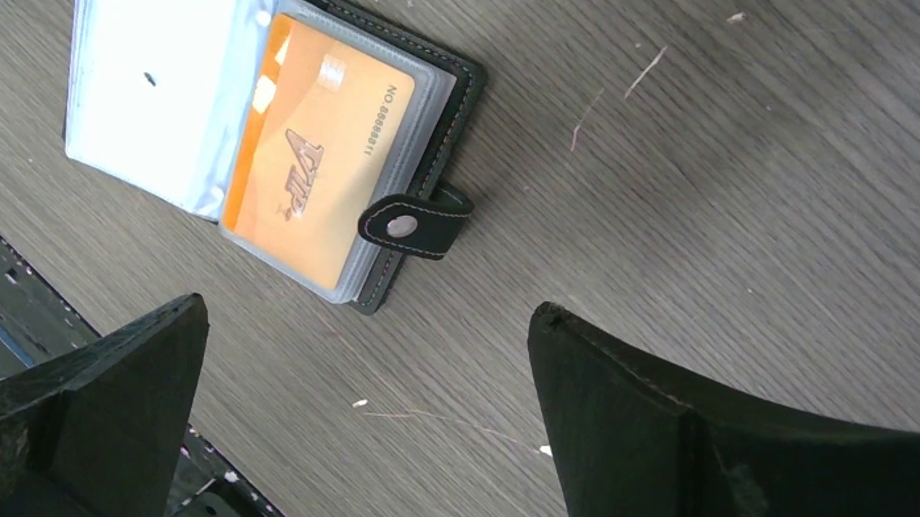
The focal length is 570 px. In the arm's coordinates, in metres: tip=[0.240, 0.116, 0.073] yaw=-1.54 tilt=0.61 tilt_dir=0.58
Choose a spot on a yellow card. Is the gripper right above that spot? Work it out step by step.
Yellow card: at (331, 100)
Spot straight below the gripper: (407, 259)
Error right in the picture ~ -0.032 m
Error up in the picture ~ 0.047 m
Picture right, in the arm's axes = (cos(yaw), sin(yaw)) = (cos(-1.54), sin(-1.54)) = (0.031, -1.000)
Picture up, in the arm's axes = (-sin(yaw), cos(yaw)) = (1.000, 0.031)
Move = error right * picture right + error up * picture up = -0.032 * (0.031, -1.000) + 0.047 * (1.000, 0.031) = (0.046, 0.033) m
New position = tip + move = (0.240, 0.116) + (0.046, 0.033) = (0.286, 0.149) m
Length of the move = sqrt(0.046**2 + 0.033**2) = 0.057 m
Lined up (within 0.02 m)? 0.057 >= 0.02, so no
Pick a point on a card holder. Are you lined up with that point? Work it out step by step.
Card holder: at (187, 5)
Spot straight below the gripper: (407, 259)
Error right in the picture ~ -0.087 m
Error up in the picture ~ 0.077 m
Picture right, in the arm's axes = (cos(yaw), sin(yaw)) = (cos(-1.54), sin(-1.54)) = (0.031, -1.000)
Picture up, in the arm's axes = (-sin(yaw), cos(yaw)) = (1.000, 0.031)
Move = error right * picture right + error up * picture up = -0.087 * (0.031, -1.000) + 0.077 * (1.000, 0.031) = (0.074, 0.089) m
New position = tip + move = (0.240, 0.116) + (0.074, 0.089) = (0.314, 0.205) m
Length of the move = sqrt(0.074**2 + 0.089**2) = 0.116 m
Lined up (within 0.02 m)? 0.116 >= 0.02, so no
